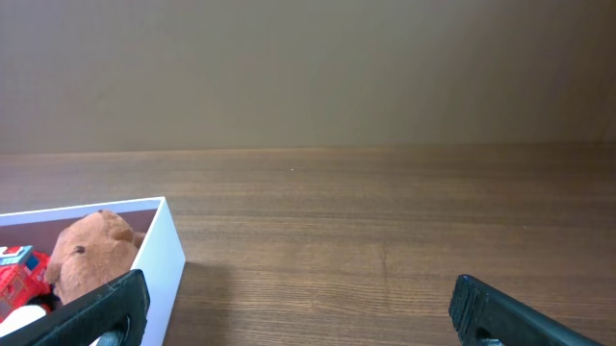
The side-to-side move that centers the gripper on the brown plush is 0.17 m left.
Laterally, the red toy fire truck lies away from the gripper tips by 0.26 m left.
The camera is separated from the brown plush by 0.25 m.
